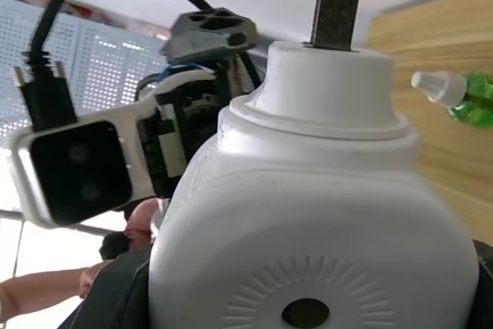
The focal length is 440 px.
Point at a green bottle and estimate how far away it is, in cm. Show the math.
Position in the image: (475, 97)
Endpoints: (451, 116), (465, 74)
Size in the image = sqrt((465 - 451)^2 + (116 - 74)^2) = 44 px
Actual size ≈ 3.8 cm
Distance from the camera = focal length * actual size / size in the image = 440 * 3.8 / 44 = 38.0 cm
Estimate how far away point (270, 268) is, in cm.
7.1
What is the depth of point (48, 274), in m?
0.938
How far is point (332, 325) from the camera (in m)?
0.077
